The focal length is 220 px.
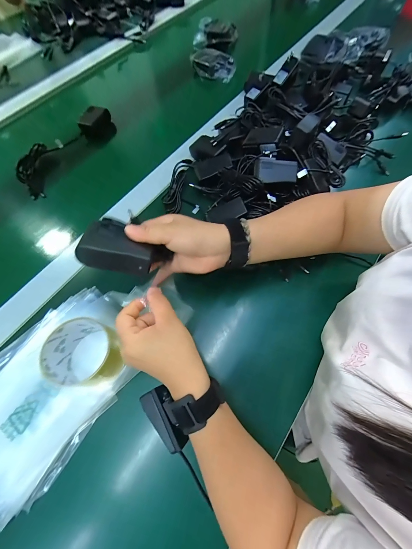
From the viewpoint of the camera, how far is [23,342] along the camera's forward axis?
1.122ft

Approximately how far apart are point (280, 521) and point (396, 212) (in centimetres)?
32.1

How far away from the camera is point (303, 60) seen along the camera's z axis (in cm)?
62.8

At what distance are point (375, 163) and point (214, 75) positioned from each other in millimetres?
474

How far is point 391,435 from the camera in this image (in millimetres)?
133

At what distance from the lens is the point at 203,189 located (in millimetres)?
432

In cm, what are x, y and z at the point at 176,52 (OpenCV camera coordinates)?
(-11.4, -95.3, 107.8)

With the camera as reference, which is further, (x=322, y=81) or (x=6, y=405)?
(x=322, y=81)

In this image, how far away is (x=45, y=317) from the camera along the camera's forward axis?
352 mm

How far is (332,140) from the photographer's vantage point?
44.5 centimetres

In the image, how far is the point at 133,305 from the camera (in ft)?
0.811

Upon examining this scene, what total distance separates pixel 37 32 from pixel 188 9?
1.580ft

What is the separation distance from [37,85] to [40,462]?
3.032 ft

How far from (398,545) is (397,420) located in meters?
0.074

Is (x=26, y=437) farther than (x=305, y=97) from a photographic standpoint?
No

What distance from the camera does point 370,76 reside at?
0.539 m

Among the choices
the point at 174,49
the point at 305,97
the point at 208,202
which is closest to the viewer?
the point at 208,202

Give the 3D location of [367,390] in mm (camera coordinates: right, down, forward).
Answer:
(137, 98, 166)

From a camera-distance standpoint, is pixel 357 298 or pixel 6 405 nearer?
pixel 357 298

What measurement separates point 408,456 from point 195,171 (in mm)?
481

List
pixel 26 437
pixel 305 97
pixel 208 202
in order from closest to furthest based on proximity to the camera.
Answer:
pixel 26 437, pixel 208 202, pixel 305 97

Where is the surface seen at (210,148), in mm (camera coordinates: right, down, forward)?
(14, -241, 462)

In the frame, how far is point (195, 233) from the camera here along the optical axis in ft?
0.834
